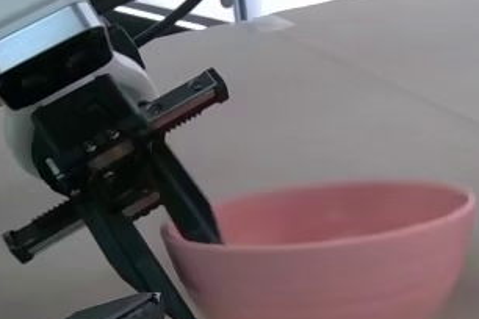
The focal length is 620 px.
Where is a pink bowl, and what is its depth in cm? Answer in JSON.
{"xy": [327, 272], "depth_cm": 22.4}
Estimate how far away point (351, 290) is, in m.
0.23
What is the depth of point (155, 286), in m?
0.26
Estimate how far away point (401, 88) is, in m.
0.56
